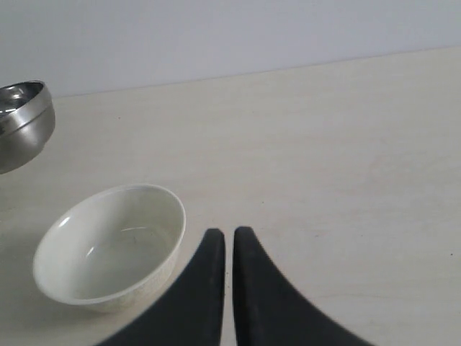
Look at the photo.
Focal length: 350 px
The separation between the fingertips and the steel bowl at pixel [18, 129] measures 0.274 m.
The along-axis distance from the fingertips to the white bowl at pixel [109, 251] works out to 0.194 m.
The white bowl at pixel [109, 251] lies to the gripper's left.
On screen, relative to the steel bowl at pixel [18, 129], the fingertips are lower.
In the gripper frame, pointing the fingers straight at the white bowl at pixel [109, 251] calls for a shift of 0.114 m to the left and 0.134 m down.
